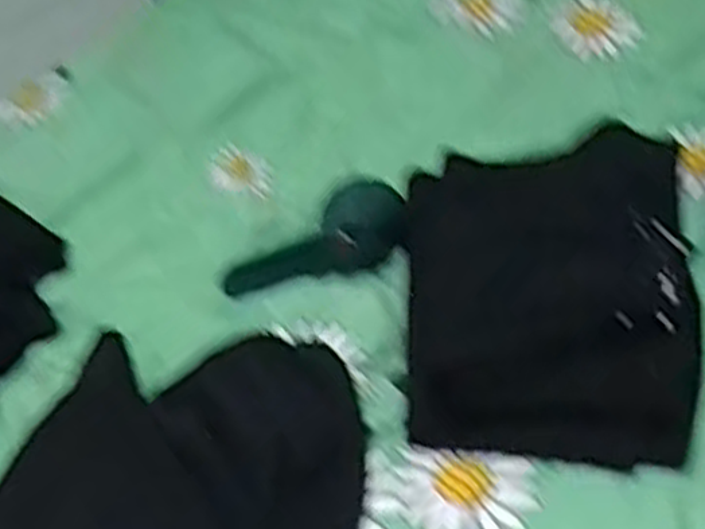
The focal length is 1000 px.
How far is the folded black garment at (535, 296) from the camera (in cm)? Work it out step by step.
Edge pixels: (610, 123), (610, 469)
Actual size across the line of sight ≈ 24.9 cm
Size in pixels = 469 − 123 = 346 px
Distance from the camera = focal length × actual size ÷ size in pixels = 1000 × 24.9 ÷ 346 = 72.0 cm
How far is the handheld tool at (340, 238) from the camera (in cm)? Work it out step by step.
Edge pixels: (233, 298), (387, 184)
Actual size across the line of sight ≈ 15.6 cm
Size in pixels = √((387 − 233)² + (298 − 184)²) = 192 px
Distance from the camera = focal length × actual size ÷ size in pixels = 1000 × 15.6 ÷ 192 = 81.2 cm
